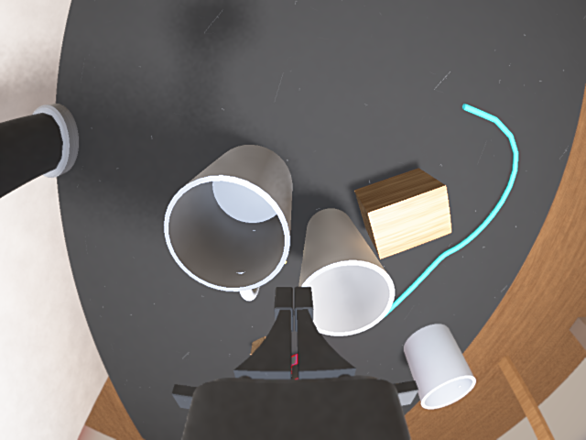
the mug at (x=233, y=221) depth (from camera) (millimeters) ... 273
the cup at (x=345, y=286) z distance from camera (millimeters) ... 241
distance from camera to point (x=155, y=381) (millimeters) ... 430
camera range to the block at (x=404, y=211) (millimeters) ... 215
